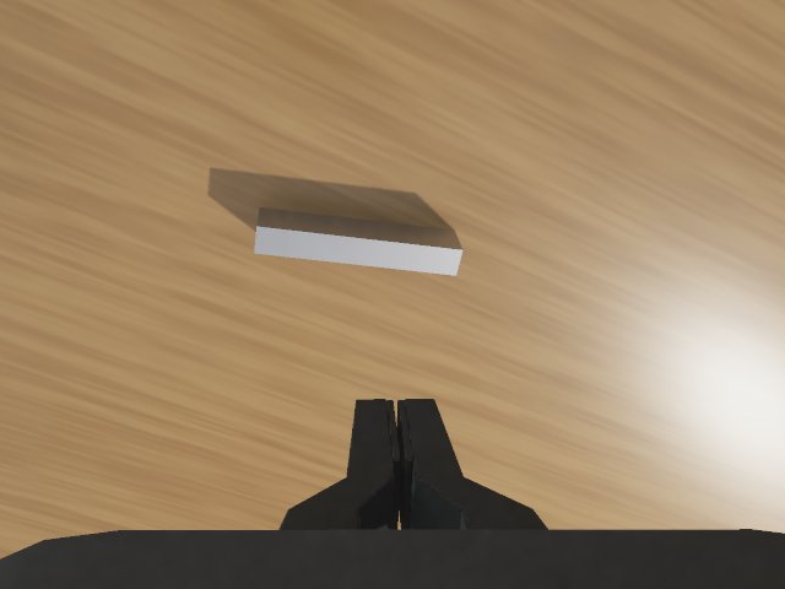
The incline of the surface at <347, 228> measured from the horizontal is 90 degrees.
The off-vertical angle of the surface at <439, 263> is 90 degrees.
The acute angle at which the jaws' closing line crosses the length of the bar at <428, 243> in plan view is 9 degrees.
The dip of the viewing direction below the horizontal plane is 58 degrees.
